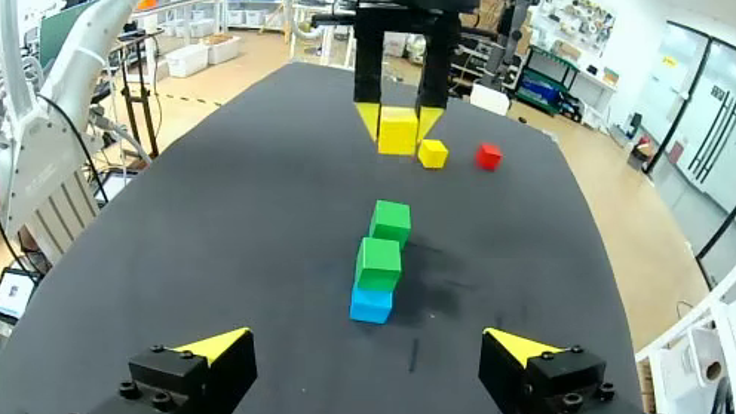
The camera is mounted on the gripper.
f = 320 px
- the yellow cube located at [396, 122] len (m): 0.041
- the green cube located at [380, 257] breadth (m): 0.033
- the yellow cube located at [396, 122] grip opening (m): 0.029
